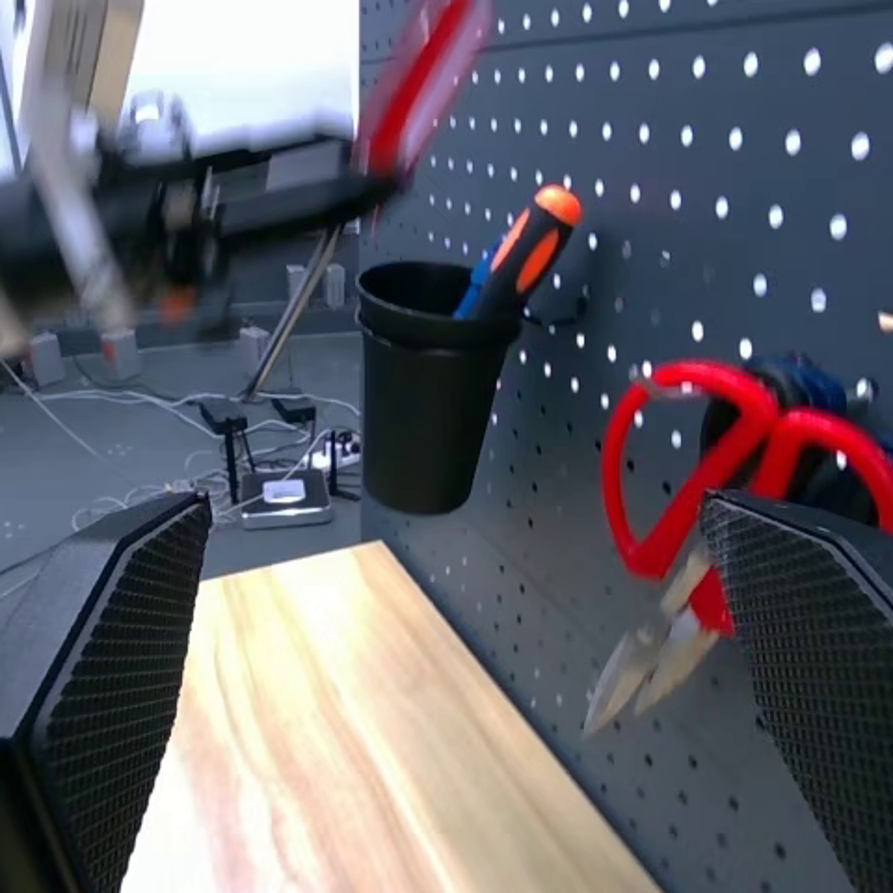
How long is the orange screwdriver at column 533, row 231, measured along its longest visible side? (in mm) 65mm.
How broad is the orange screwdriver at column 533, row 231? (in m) About 0.024m.
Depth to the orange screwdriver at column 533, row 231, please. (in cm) Approximately 31.9cm.
